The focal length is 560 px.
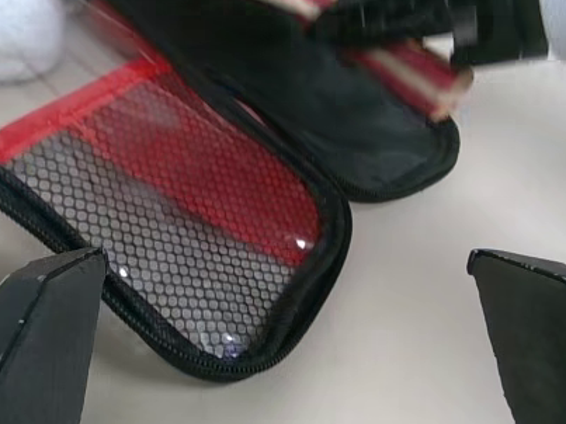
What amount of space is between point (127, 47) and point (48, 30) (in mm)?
41

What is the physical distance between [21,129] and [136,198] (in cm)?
4.7

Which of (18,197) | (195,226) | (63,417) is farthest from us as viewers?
(195,226)

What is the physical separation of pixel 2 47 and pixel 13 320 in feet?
0.62

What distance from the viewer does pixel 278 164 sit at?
9.66 inches

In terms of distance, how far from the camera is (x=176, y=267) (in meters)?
0.19

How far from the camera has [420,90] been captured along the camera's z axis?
0.25 metres

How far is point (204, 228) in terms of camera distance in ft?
0.69

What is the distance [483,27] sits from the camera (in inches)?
7.91

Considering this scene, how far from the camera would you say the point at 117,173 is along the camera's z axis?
203mm

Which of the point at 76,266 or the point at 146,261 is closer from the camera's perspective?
the point at 76,266

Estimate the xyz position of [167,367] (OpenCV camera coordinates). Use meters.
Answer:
(-0.037, 0.049, 0.174)

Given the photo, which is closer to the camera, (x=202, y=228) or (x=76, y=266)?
(x=76, y=266)

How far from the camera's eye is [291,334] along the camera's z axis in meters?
0.19

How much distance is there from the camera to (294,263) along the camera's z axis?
0.718ft

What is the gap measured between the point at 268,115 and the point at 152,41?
0.214 feet

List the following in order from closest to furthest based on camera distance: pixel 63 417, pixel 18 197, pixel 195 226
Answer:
pixel 63 417 → pixel 18 197 → pixel 195 226

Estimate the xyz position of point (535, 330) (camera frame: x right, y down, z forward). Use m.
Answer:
(0.038, 0.018, 0.085)

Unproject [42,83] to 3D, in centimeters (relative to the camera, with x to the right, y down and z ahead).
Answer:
(-10.7, -5.7, 24.1)

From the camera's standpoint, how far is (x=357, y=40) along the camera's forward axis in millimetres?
240

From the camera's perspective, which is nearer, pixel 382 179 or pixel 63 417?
pixel 63 417
